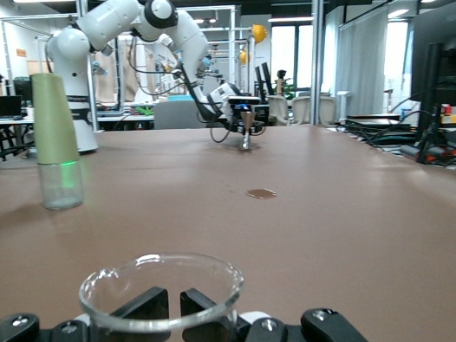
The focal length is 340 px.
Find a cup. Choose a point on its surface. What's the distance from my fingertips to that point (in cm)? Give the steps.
Where the fingertips would meet: at (176, 293), depth ≈ 16.4 cm
Cup: at (160, 310), depth ≈ 13.4 cm
Ahead = object depth − fingertip depth = 13.4 − 16.4 = -3.0 cm
Right of the fingertips ≈ -0.4 cm
Down from the fingertips ≈ -0.4 cm
Distance = √(ahead² + right² + down²) = √((-3.0)² + (-0.4)² + (-0.4)²) = 3.1 cm
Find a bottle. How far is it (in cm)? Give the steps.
Pixel: (53, 125)
Edges: (47, 74), (64, 208)
Size in the image = √((64 − 47)² + (208 − 74)²) = 135 px
Actual size ≈ 23.1 cm
Distance = focal length × actual size / size in the image = 340 × 23.1 / 135 = 58.2 cm
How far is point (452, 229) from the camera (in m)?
0.467
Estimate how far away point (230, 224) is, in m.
0.514
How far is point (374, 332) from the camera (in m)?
0.280
